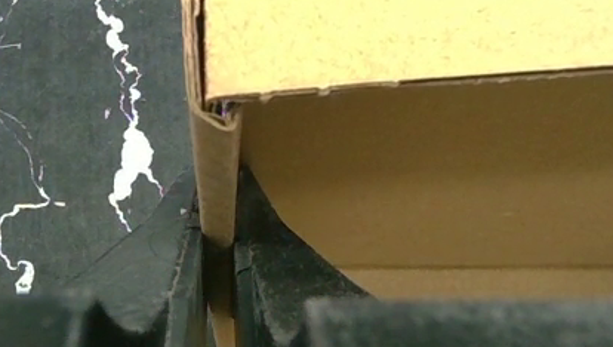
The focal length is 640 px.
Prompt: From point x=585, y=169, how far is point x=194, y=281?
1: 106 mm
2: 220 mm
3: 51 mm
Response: 1

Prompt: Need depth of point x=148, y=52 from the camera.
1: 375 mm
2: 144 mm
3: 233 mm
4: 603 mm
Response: 3

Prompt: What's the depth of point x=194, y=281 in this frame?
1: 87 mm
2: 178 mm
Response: 1

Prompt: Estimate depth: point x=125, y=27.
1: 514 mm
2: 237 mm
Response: 2

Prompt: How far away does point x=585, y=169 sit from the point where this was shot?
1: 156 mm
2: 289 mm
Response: 1

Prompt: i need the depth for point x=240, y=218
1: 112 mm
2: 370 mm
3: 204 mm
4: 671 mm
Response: 1

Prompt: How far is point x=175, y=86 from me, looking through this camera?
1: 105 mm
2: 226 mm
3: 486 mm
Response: 2

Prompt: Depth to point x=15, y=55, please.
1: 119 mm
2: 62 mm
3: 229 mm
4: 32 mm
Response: 3

